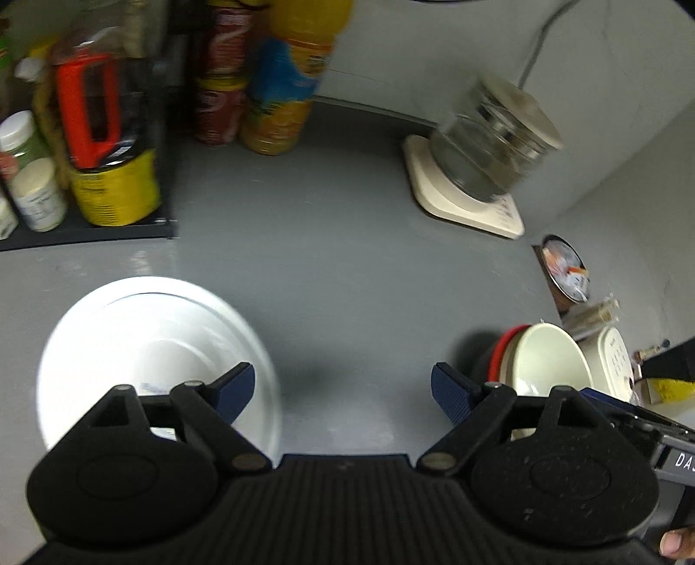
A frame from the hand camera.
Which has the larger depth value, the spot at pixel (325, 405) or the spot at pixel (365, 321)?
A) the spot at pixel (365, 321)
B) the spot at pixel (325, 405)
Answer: A)
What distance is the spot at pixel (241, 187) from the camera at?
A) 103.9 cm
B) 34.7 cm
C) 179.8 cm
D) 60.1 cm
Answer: B)
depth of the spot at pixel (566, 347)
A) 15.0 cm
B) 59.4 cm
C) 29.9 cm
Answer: C)
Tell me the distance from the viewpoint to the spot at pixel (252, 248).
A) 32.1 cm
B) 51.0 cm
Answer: A)
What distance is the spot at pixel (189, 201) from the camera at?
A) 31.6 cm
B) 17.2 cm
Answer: A)
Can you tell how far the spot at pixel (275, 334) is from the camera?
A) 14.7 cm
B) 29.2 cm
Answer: B)
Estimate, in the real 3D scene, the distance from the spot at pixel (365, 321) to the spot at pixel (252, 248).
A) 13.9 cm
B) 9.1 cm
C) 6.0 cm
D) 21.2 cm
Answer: A)
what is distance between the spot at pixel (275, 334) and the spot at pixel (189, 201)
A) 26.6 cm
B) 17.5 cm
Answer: B)
